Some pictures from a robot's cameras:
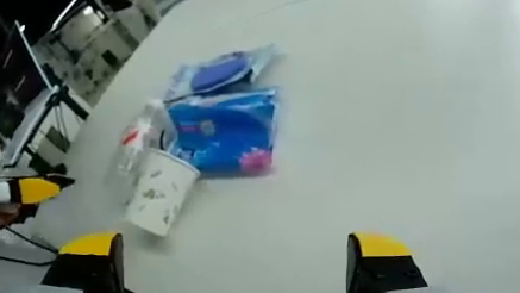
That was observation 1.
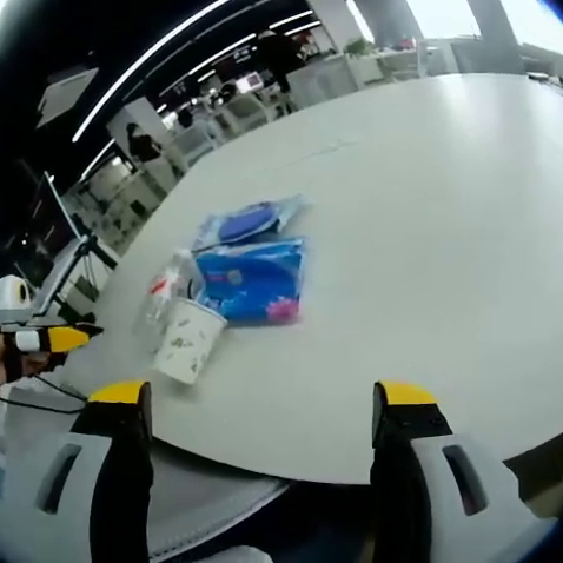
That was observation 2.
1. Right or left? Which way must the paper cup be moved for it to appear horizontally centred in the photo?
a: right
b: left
a: right
